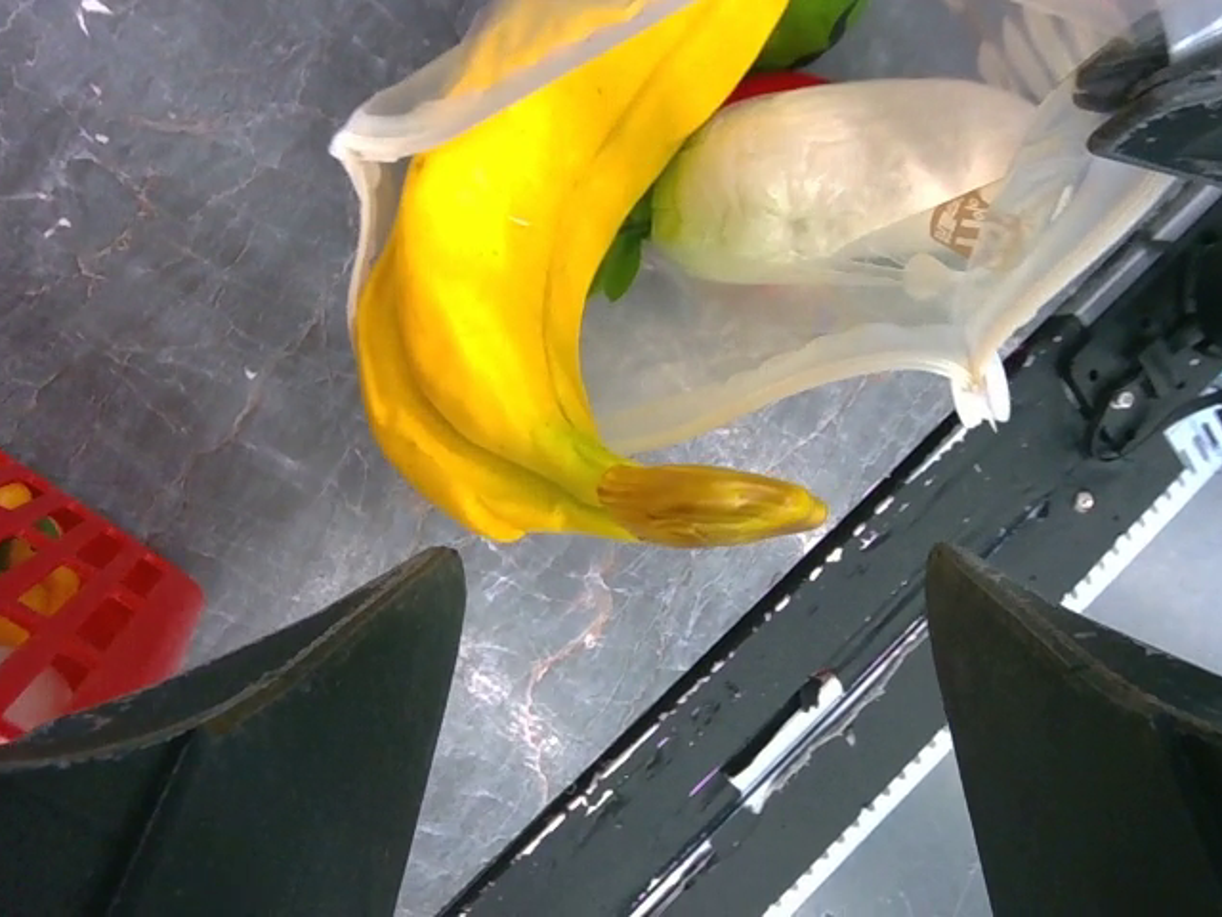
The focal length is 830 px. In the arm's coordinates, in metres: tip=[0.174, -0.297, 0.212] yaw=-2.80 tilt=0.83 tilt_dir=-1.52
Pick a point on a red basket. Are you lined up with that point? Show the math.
Red basket: pixel (33, 597)
Where the gripper would land, going straight down: (653, 536)
Offset right in the picture ≈ -0.143 m
Offset up in the picture ≈ -0.019 m
Picture right, in the arm's axes = (cos(yaw), sin(yaw)) = (cos(-2.80), sin(-2.80)) = (-0.942, -0.335)
Picture up, in the arm's axes = (-sin(yaw), cos(yaw)) = (0.335, -0.942)
Move = offset right * picture right + offset up * picture up = -0.143 * (-0.942, -0.335) + (-0.019) * (0.335, -0.942) = (0.128, 0.066) m
Target = tip + move = (0.174, -0.297) + (0.128, 0.066) = (0.302, -0.231) m
Length of the move = sqrt(0.128^2 + 0.066^2) = 0.144 m
Lined up (within 0.02 m)? 0.144 >= 0.02, so no
